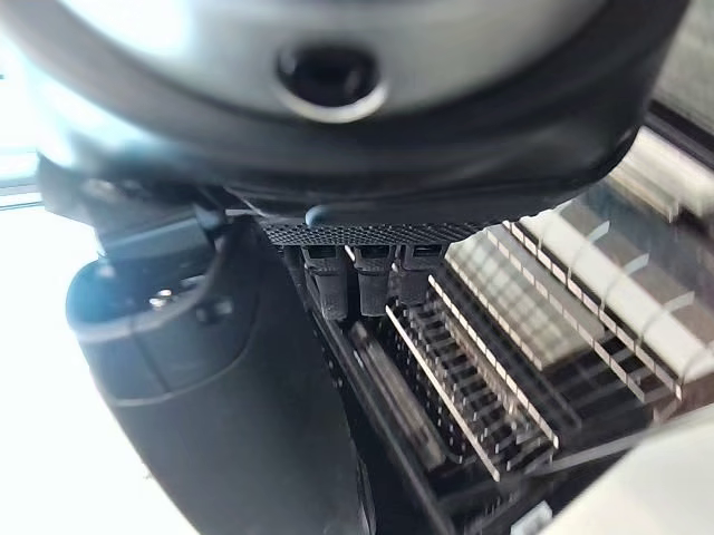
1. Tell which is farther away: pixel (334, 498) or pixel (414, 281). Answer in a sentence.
When pixel (334, 498) and pixel (414, 281) are compared by camera distance, the farther is pixel (414, 281).
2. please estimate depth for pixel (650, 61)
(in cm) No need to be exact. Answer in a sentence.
The z-distance from the camera to pixel (650, 61) is 4 cm.
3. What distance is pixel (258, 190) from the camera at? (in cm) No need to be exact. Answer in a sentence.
The range from the camera to pixel (258, 190) is 5 cm.
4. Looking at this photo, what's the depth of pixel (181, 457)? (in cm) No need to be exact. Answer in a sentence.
The camera is separated from pixel (181, 457) by 5 cm.
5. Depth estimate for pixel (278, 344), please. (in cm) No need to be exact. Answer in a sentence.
Pixel (278, 344) appears at a camera distance of 6 cm.
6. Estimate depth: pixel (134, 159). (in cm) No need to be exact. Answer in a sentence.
In camera coordinates, pixel (134, 159) has a depth of 5 cm.
